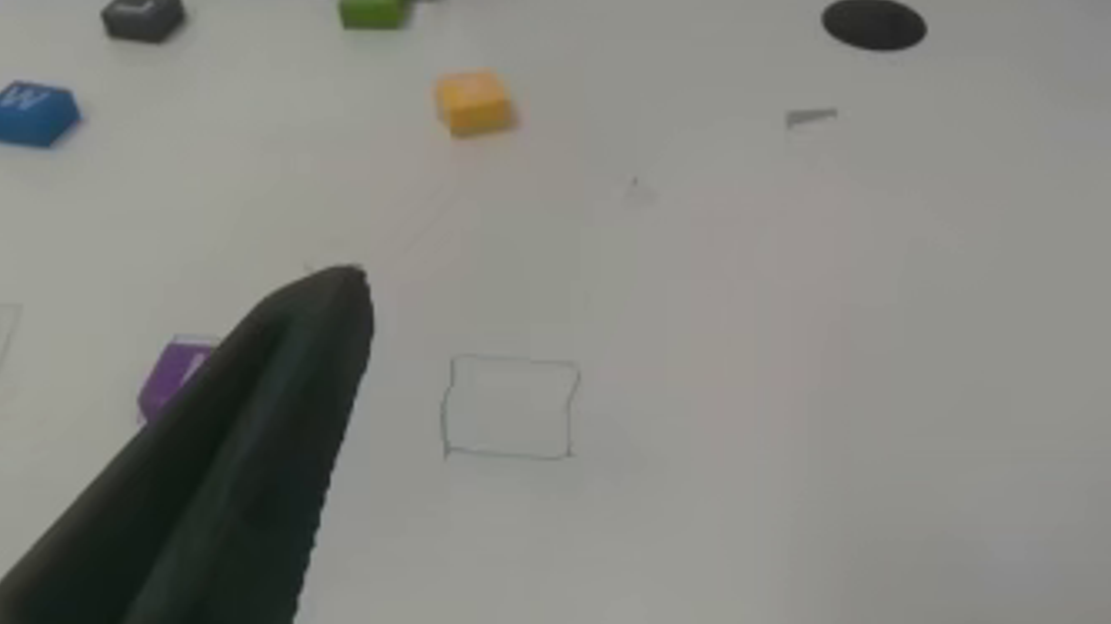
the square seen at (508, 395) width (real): 0.046m.
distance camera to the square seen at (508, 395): 0.410m.
